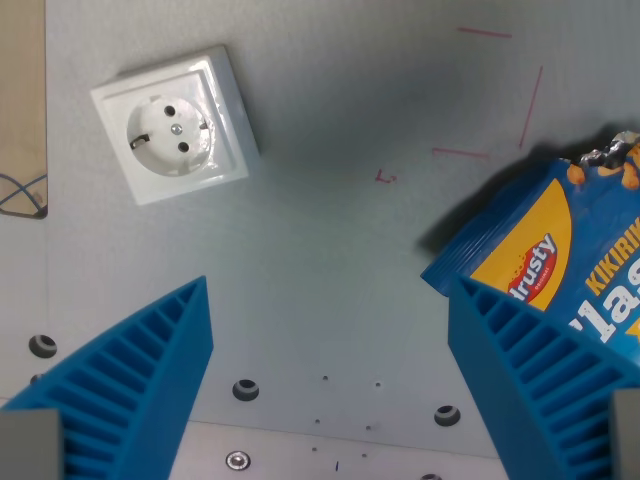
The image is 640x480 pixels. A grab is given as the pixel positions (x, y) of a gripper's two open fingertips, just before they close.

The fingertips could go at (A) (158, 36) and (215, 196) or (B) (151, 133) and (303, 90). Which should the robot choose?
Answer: A

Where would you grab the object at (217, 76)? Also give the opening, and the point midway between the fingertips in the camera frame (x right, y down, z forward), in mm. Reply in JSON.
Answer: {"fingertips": [[108, 143], [258, 100]], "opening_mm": 85, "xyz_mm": [-75, -66, 323]}

